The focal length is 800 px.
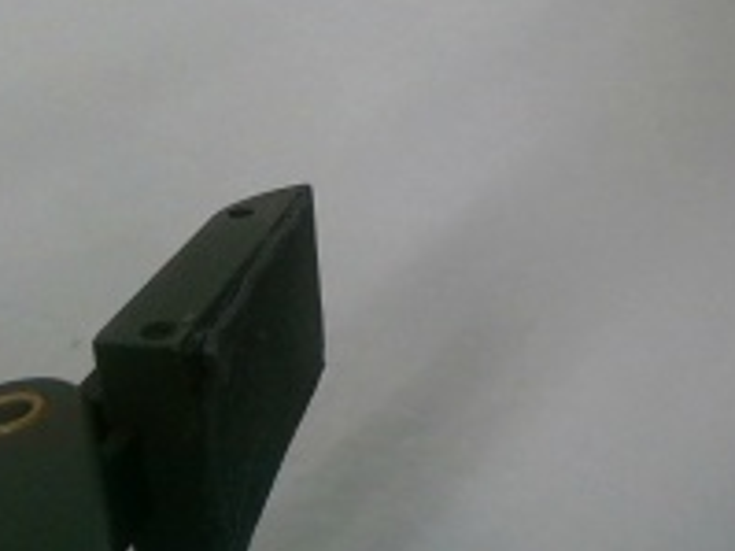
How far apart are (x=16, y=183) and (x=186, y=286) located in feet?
0.345

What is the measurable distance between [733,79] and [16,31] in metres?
0.174

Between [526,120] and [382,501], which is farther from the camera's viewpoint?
[526,120]

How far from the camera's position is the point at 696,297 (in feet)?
0.563

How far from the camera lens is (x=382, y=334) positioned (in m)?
0.161

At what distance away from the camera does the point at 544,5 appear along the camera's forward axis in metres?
0.205

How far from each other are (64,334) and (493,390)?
0.079 m

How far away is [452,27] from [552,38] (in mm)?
26

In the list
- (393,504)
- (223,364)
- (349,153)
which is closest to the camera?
(223,364)

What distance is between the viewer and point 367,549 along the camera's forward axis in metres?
0.143

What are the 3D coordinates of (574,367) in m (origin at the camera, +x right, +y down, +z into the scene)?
(0.043, 0.019, 0.161)

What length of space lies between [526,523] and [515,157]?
0.081 metres

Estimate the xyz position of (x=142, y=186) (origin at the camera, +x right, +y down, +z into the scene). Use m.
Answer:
(-0.044, -0.018, 0.169)

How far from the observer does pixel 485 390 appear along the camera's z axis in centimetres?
15.8

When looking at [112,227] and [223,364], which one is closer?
[223,364]

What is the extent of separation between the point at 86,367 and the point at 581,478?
0.093 metres

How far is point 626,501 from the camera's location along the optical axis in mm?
151

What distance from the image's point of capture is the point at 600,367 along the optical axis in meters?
0.162

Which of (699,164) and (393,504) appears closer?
(393,504)

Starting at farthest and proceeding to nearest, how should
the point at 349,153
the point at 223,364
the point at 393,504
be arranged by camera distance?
the point at 349,153
the point at 393,504
the point at 223,364

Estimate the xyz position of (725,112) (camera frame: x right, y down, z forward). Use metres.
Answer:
(0.094, -0.043, 0.196)

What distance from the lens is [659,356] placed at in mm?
164

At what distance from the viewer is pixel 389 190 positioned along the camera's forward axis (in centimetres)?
17.5
